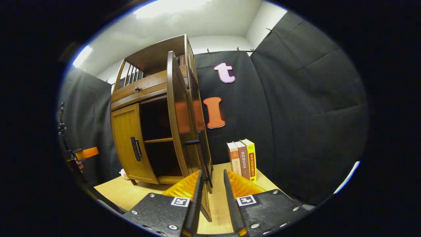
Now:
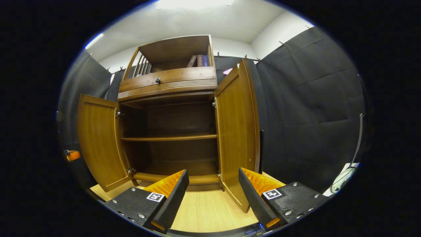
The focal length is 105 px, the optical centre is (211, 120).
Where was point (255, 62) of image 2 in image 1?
[249, 53]
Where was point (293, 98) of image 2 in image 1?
[294, 86]
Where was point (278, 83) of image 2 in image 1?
[275, 71]
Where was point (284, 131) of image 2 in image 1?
[288, 125]
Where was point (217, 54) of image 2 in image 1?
[207, 51]
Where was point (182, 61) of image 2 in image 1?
hidden
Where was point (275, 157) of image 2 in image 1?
[281, 155]
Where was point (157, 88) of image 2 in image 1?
[138, 95]
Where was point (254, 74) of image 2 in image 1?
[248, 66]
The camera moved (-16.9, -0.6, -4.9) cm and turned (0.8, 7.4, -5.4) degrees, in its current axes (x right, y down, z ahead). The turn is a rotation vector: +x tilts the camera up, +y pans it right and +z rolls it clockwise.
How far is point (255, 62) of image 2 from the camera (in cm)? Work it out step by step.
Same point in image 1: (249, 53)
Lens distortion: too large to triangulate
Depth by eye ≈ 118.6 cm
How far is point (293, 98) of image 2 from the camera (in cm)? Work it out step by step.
Same point in image 1: (294, 86)
Lens distortion: too large to triangulate
Depth by eye ≈ 76.3 cm
